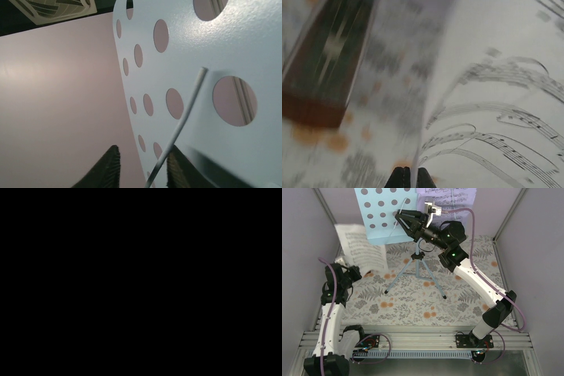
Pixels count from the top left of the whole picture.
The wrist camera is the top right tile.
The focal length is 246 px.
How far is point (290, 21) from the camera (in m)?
0.381
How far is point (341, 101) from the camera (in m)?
0.280
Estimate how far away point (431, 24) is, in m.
0.561
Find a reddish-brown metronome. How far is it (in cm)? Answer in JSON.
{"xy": [324, 58], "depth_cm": 24.1}
